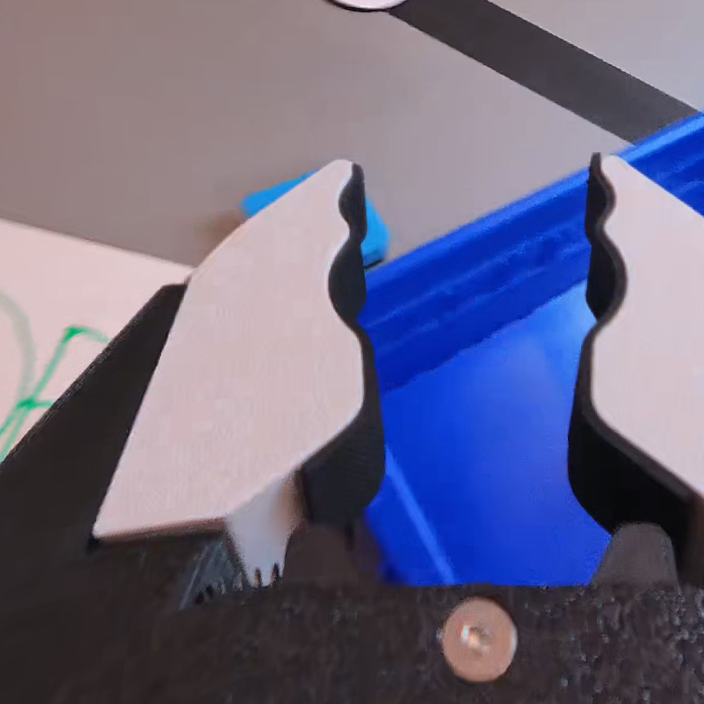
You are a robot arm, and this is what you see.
**In three-dimensional space, how far apart are the spot at pixel <683, 105> and the spot at pixel <23, 532>?**
Around 14.4in

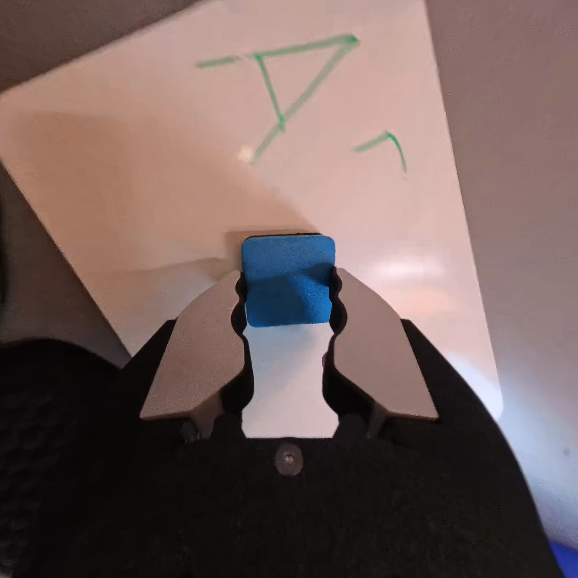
**In three-dimensional space, how far apart are the spot at pixel <558, 313> and the blue eraser at <287, 281>?**
Around 8.0in

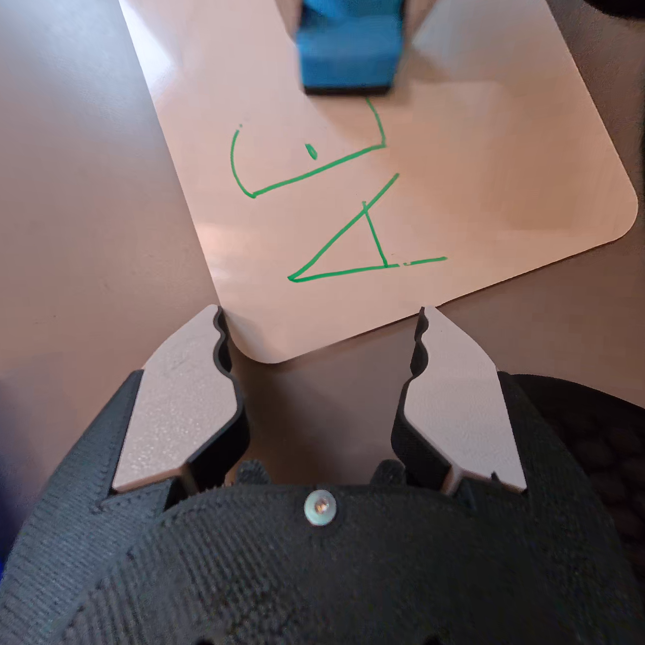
**In three-dimensional space, how far apart are the spot at pixel <199, 575> and the plain brown-grey table at <86, 174>?**
Around 7.6in

